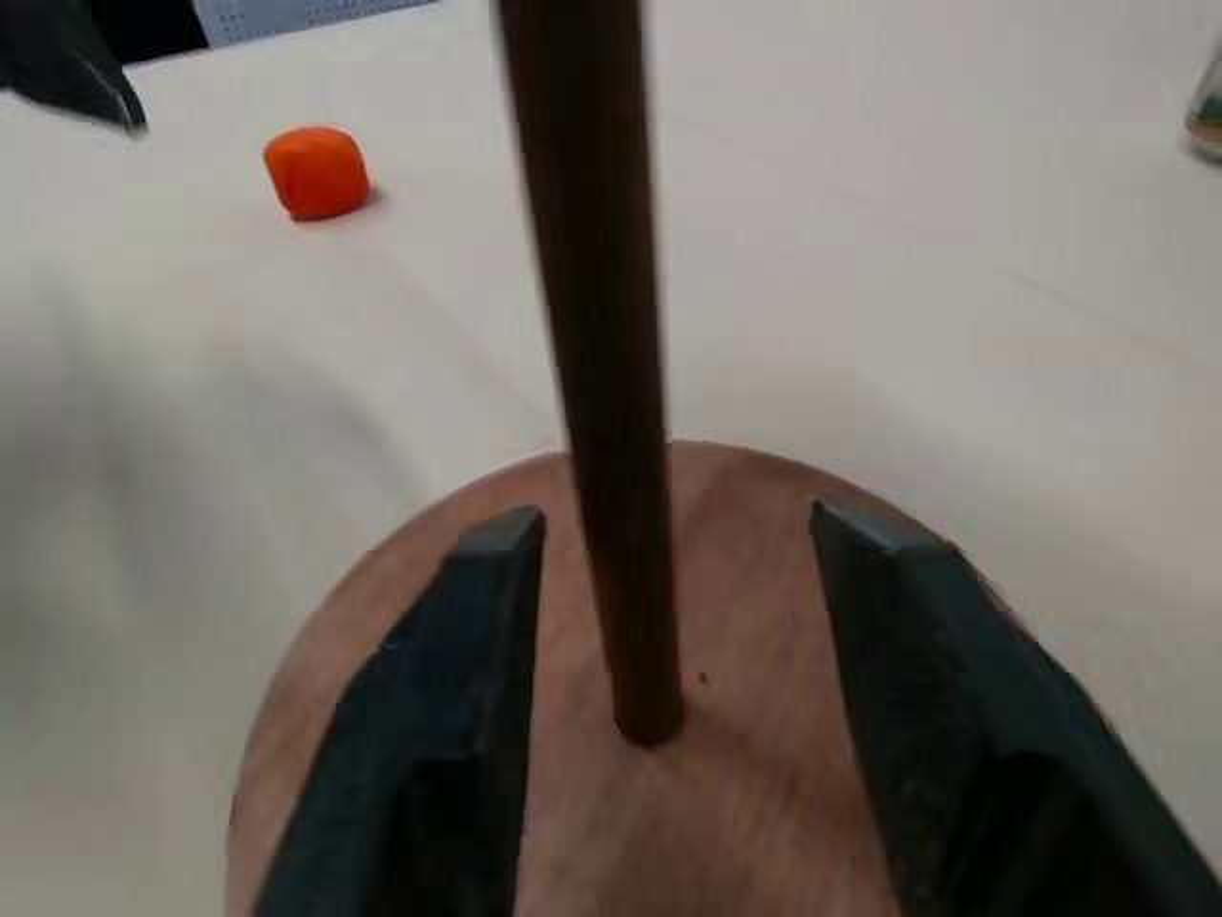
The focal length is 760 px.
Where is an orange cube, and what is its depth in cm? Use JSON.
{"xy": [316, 170], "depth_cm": 32.1}
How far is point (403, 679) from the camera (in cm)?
6.5
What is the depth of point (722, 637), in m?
0.14
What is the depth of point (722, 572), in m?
0.15
